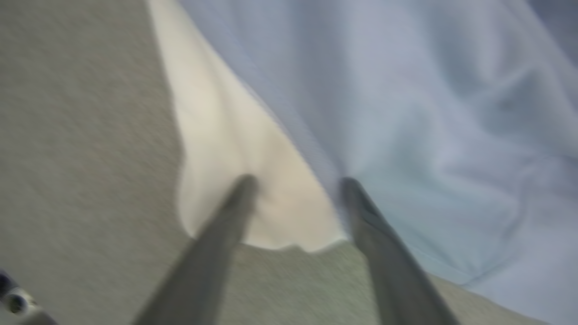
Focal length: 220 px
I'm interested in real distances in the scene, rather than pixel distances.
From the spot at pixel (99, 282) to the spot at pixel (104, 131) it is 0.06 m.
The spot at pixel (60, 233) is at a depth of 0.09 m.
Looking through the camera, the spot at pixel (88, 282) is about 0.09 m away.
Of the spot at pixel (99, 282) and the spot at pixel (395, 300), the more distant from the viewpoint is the spot at pixel (99, 282).
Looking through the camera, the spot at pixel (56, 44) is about 0.08 m away.
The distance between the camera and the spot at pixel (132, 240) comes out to 0.09 m.
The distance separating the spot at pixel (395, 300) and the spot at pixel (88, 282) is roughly 0.12 m.
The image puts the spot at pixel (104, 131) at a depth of 0.08 m.
